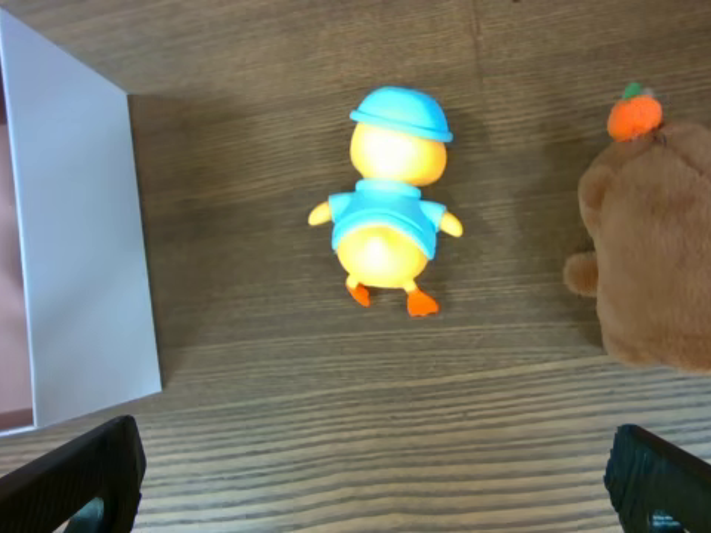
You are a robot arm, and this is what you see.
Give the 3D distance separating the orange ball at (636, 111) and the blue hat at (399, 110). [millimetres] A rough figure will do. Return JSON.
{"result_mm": 110}
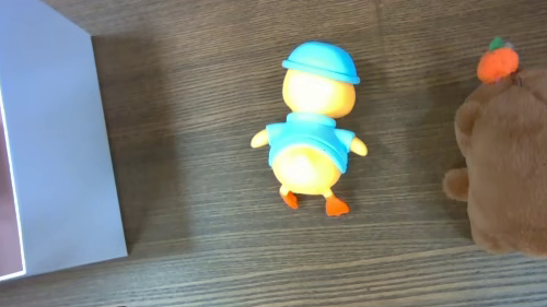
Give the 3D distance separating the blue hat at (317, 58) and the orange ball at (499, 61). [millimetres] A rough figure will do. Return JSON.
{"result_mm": 111}
